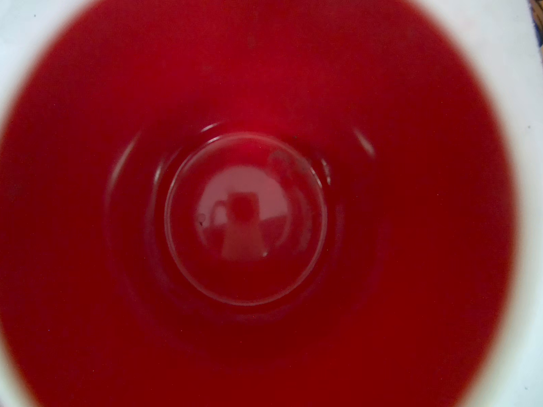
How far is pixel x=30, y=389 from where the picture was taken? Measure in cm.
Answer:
Close to 4.9 cm.
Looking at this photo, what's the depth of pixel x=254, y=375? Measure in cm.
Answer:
That's 6.7 cm.
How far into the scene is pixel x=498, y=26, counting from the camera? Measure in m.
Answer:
It's about 0.214 m away.
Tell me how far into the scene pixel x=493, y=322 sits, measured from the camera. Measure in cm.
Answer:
About 6.5 cm from the camera.
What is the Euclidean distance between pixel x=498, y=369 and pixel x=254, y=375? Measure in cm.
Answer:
It comes to 6.2 cm.
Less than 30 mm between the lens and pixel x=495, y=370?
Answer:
No.
